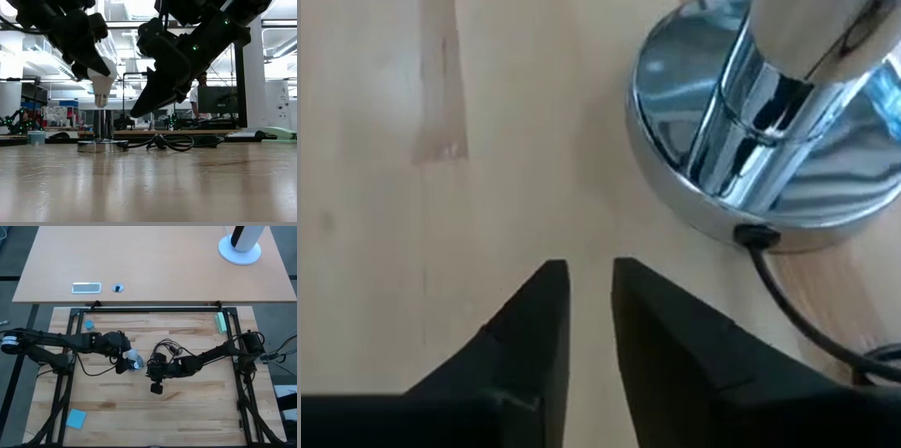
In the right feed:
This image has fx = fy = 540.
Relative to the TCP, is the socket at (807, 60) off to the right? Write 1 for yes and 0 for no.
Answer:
1
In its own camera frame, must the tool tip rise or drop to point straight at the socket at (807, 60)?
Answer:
up
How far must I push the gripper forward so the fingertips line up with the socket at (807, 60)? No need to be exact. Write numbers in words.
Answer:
forty-four millimetres
